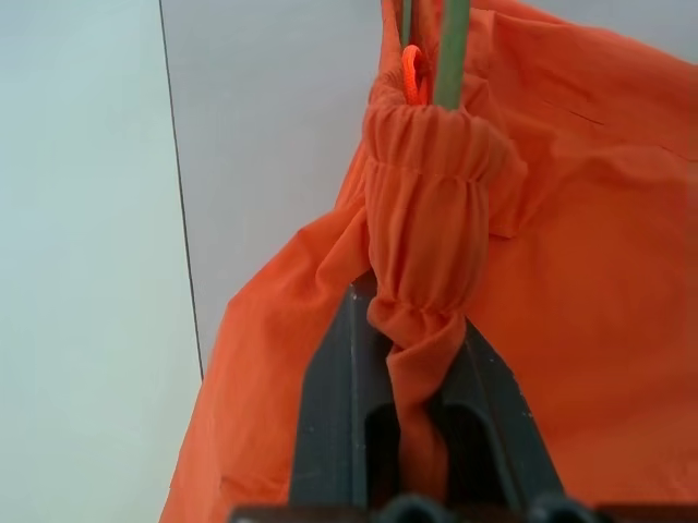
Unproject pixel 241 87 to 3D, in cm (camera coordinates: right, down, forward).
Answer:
(-8.6, -14.3, 34.7)

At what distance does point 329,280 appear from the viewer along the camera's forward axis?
98mm

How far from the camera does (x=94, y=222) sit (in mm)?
370

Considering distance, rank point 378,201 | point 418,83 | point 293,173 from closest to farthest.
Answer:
point 378,201, point 418,83, point 293,173

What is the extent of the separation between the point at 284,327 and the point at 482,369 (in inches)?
1.91

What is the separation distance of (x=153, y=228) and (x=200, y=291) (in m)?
0.074

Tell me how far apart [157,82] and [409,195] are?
15.57 inches

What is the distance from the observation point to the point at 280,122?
32.6 centimetres

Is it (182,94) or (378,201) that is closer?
(378,201)

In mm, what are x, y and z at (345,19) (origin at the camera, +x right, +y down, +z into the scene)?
(-2, -189, 329)

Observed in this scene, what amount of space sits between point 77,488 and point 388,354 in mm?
361

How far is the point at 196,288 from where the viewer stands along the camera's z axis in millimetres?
320

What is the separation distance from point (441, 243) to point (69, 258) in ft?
1.315

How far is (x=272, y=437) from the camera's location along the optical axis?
8.5cm

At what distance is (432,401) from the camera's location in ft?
0.210

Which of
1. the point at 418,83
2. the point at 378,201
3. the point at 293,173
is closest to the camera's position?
the point at 378,201

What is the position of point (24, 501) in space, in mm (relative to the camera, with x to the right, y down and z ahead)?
(-252, 187, 331)

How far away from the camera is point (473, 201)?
0.063 meters

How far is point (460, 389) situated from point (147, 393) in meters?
0.311

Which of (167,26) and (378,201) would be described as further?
(167,26)

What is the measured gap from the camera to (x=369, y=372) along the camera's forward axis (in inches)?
2.48

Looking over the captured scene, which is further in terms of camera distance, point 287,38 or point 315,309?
point 287,38

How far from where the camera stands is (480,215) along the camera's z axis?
0.064 m
